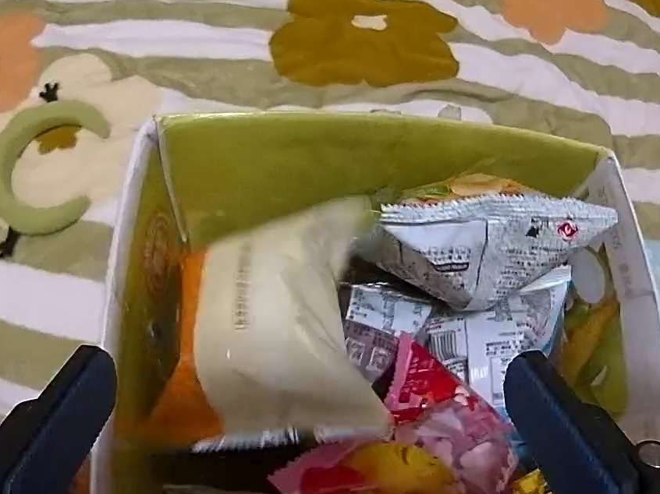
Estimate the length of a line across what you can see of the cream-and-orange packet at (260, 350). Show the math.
Actual size ≈ 8.8 cm
Endpoints: (254, 227), (266, 439)
Size in pixels = √((266 - 254)² + (439 - 227)²) = 212 px
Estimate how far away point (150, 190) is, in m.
0.206
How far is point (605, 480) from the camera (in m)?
0.061
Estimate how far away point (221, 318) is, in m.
0.181
